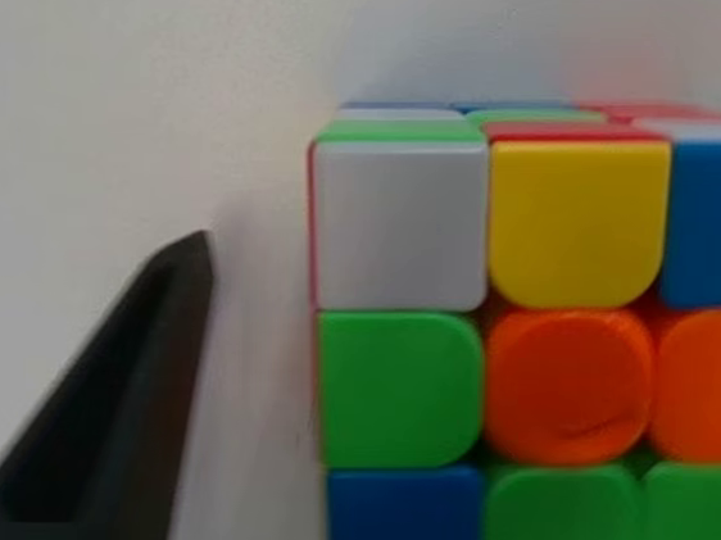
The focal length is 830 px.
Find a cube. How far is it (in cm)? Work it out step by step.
Location: (403, 514)
Edges: (329, 537), (480, 532)
Size in pixels = sqrt((480 - 329)^2 + (537 - 532)^2) = 151 px
Actual size: about 1.8 cm
Depth = focal length * actual size / size in pixels = 830 * 1.8 / 151 = 9.9 cm
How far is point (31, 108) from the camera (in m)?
0.139
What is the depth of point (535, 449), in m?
0.093
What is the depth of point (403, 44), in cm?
13.7
